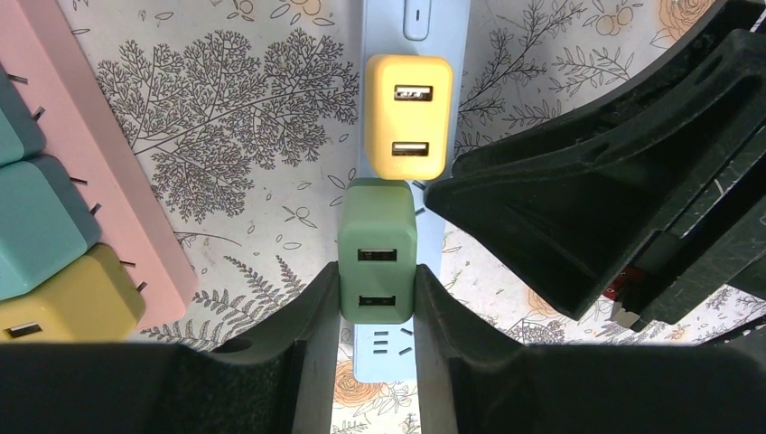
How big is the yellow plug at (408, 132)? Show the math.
Real span ≈ 3.9 cm
Edges: (408, 56), (408, 179)
Span in pixels = 179 - 56 = 123 px
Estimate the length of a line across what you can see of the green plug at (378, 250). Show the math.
Real span ≈ 2.4 cm
Edges: (339, 250), (415, 250)
Span in pixels = 415 - 339 = 76 px
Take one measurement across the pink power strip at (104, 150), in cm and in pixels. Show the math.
Real span ≈ 2.7 cm
Edges: (67, 170), (126, 140)
Span in pixels = √((126 - 67)² + (170 - 140)²) = 66 px
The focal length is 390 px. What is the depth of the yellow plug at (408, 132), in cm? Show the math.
Depth = focal length × real span / span in pixels = 390 × 3.9 / 123 = 12.4 cm
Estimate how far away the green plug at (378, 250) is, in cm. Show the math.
Depth = focal length × real span / span in pixels = 390 × 2.4 / 76 = 12.3 cm
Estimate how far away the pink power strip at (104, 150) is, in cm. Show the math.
Depth = focal length × real span / span in pixels = 390 × 2.7 / 66 = 16.0 cm
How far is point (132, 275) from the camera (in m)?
0.183
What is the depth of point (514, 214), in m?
0.152
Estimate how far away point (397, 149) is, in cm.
13.1
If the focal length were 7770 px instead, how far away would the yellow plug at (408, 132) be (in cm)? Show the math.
Depth = focal length × real span / span in pixels = 7770 × 3.9 / 123 = 246.4 cm
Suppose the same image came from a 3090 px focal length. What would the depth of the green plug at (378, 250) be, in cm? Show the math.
Depth = focal length × real span / span in pixels = 3090 × 2.4 / 76 = 97.6 cm
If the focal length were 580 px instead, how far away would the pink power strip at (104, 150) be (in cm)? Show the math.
Depth = focal length × real span / span in pixels = 580 × 2.7 / 66 = 23.7 cm
